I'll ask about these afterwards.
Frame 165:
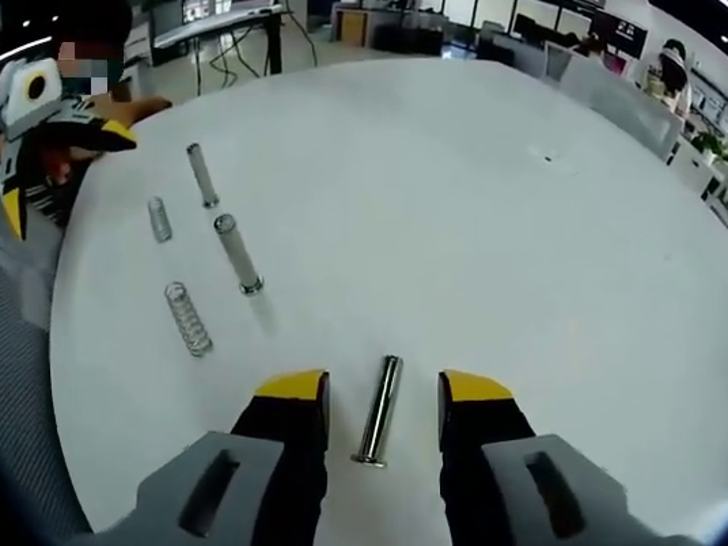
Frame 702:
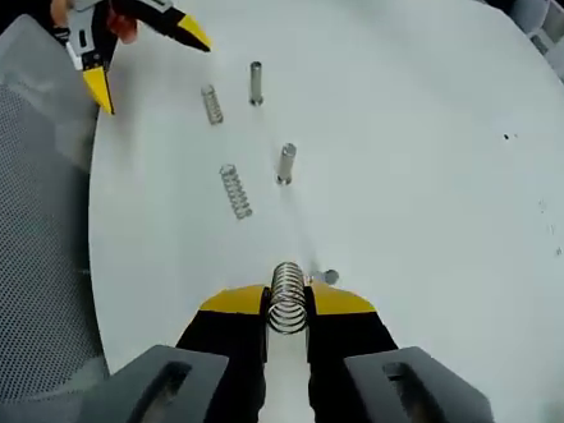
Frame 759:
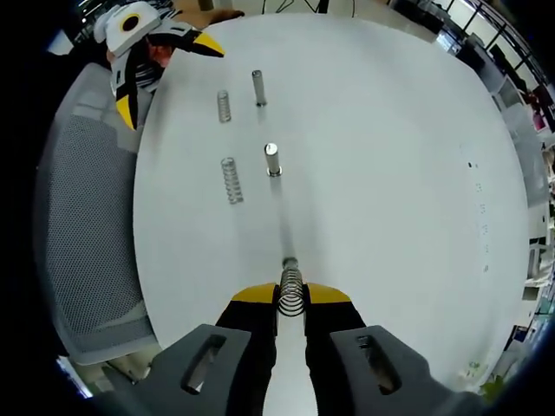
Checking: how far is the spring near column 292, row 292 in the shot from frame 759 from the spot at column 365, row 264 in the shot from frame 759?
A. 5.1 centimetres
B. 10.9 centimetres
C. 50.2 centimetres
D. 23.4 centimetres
B
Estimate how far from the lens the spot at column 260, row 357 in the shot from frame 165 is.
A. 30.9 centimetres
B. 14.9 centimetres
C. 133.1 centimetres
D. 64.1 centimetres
B
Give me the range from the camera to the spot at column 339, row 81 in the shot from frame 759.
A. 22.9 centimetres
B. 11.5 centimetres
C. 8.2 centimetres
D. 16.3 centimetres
A
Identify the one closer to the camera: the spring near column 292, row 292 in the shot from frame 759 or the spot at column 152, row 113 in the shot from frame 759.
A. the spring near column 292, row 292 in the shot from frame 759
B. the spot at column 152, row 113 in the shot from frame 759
A
